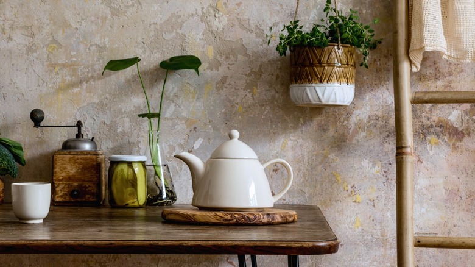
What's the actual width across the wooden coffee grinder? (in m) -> approximately 0.12m
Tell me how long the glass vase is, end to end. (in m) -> approximately 0.17m
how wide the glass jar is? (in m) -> approximately 0.08m
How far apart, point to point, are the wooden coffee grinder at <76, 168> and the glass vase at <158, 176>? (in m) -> approximately 0.18m
